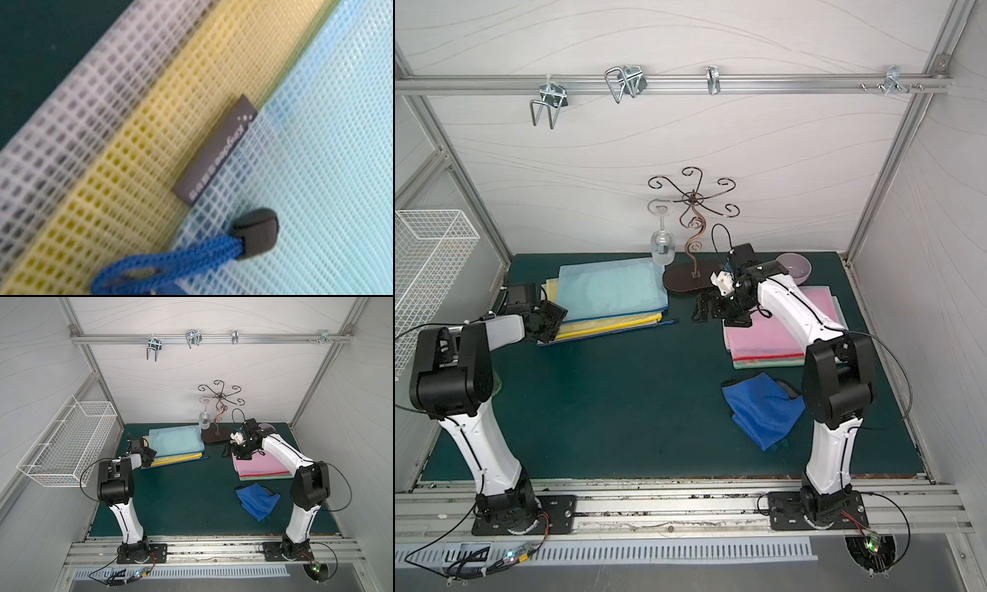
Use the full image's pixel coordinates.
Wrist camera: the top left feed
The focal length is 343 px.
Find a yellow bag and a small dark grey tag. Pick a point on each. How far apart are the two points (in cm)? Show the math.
Yellow bag: pixel (171, 87), depth ≈ 8.9 cm
Small dark grey tag: pixel (218, 150), depth ≈ 9.8 cm
Gap in the image plane ≈ 2.0 cm
Depth gap = 9.8 - 8.9 = 0.9 cm
Total distance = √(gap in the image plane² + depth gap²) = √(2.0² + 0.9²) = 2.2 cm
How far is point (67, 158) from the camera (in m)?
0.077
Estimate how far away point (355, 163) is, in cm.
14.1
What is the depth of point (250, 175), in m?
0.109
